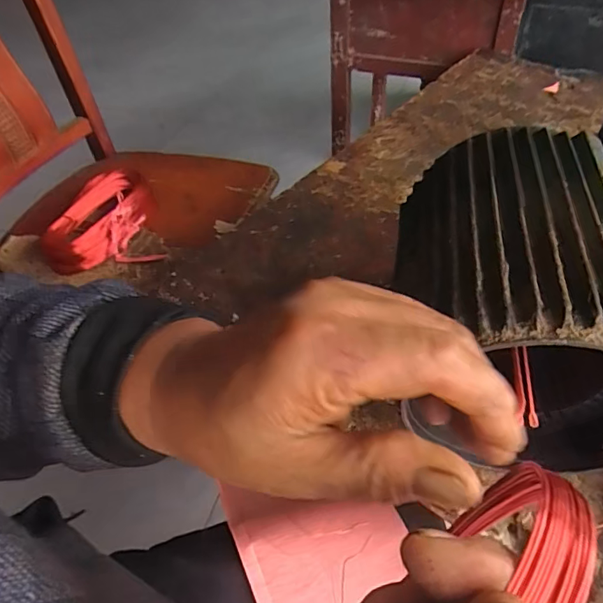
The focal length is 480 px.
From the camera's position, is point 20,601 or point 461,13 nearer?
point 20,601

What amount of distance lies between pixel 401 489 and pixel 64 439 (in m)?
0.172

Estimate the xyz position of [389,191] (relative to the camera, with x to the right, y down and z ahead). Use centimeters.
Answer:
(11.4, -14.0, 59.8)

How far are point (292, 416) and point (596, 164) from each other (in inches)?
11.38

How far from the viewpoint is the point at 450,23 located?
0.844 meters

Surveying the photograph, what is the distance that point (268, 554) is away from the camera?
45.2 centimetres

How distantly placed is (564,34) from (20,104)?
123.8 centimetres

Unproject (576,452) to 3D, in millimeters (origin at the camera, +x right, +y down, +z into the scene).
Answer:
(199, 109, 339)

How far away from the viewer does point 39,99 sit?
89.9 centimetres

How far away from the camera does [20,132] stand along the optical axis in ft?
2.927

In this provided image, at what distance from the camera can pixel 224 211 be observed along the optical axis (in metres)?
0.920

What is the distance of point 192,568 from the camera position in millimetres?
450

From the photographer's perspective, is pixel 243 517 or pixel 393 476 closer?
pixel 393 476

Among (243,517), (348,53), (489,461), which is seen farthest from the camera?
(348,53)

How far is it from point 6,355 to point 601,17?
1360 mm

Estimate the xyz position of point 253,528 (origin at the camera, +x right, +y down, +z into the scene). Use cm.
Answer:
(-4.5, 22.0, 47.9)

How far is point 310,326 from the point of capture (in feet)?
0.532

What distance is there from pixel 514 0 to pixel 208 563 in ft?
2.995

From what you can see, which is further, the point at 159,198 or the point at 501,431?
the point at 159,198

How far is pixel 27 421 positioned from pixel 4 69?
831mm

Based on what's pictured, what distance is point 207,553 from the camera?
1.532ft

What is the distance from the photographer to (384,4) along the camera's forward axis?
830 millimetres

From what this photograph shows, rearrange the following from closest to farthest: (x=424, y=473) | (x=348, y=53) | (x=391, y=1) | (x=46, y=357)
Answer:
(x=424, y=473), (x=46, y=357), (x=391, y=1), (x=348, y=53)
